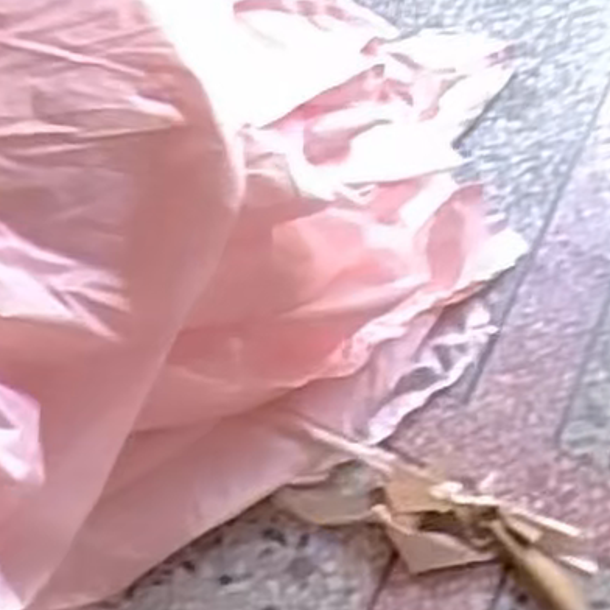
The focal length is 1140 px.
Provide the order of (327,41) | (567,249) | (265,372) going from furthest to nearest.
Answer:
(567,249)
(327,41)
(265,372)

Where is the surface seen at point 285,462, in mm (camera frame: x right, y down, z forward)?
(-14, 104, 777)

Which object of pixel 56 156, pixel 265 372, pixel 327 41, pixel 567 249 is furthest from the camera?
pixel 567 249

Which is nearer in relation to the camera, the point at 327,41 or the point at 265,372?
the point at 265,372

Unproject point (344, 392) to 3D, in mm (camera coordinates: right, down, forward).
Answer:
(26, 60, 802)

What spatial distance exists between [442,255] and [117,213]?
295mm

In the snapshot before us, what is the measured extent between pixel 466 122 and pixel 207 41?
1.094ft

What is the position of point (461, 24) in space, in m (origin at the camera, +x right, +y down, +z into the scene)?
(0.151, -0.270, 1.097)

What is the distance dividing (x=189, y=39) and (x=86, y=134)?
123 mm

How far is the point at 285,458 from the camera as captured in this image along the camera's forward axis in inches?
30.61

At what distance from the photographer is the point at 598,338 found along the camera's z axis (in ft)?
3.028

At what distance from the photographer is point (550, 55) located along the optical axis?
1102 mm

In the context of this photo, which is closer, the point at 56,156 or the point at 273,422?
the point at 56,156

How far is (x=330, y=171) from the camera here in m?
0.815

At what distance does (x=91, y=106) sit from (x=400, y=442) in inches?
13.22

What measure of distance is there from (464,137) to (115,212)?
43.5 cm

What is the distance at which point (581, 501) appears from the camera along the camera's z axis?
83.2cm

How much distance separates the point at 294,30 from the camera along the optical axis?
2.693 ft

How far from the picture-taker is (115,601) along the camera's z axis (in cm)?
72.9

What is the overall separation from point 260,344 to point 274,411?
75mm

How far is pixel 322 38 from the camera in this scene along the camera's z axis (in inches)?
33.52

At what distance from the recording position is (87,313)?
0.642m

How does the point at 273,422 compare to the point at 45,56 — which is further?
the point at 273,422
